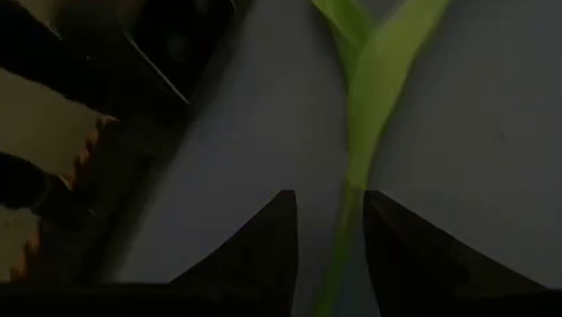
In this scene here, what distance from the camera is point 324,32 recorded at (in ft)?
0.477

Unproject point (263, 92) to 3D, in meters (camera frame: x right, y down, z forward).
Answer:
(-0.006, -0.024, 0.140)

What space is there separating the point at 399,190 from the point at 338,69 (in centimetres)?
5.0

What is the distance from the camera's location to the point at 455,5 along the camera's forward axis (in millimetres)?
139

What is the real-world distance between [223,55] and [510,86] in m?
0.104

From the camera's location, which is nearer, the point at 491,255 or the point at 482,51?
the point at 491,255

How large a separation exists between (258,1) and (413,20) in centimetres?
6.3

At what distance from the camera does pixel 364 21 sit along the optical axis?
13.9cm

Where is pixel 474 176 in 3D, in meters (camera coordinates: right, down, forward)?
(0.060, 0.006, 0.115)

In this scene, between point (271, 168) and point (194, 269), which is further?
point (271, 168)

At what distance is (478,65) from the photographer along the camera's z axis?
127 mm

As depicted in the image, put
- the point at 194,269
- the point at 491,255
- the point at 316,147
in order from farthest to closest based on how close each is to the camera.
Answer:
the point at 316,147 > the point at 491,255 > the point at 194,269

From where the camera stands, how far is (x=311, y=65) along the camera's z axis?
141 mm

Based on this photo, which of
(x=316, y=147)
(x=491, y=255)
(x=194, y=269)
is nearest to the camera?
(x=194, y=269)

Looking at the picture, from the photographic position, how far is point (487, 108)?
122mm

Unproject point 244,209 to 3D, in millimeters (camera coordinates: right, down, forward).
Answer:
(-12, 16, 125)

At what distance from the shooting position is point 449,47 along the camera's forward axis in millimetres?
132

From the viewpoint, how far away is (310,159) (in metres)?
0.128

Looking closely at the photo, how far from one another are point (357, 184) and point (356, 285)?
30mm

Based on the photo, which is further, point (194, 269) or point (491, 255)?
point (491, 255)

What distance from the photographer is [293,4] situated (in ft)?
0.501
